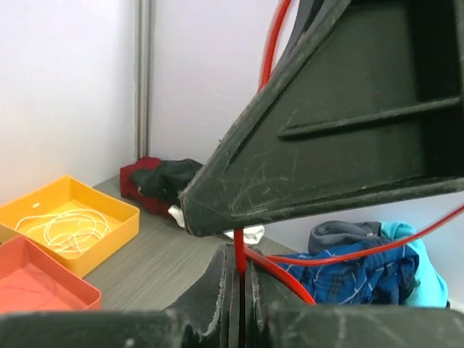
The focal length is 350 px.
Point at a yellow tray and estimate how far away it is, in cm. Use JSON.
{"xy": [65, 195], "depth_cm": 74.9}
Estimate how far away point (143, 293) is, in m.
0.608
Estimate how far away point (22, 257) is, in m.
0.592
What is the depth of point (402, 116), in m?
0.100
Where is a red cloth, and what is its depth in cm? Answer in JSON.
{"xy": [153, 206], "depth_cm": 77.7}
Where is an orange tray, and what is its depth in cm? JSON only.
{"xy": [12, 279], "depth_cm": 57.9}
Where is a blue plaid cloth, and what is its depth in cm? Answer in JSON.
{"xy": [380, 277], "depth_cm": 59.9}
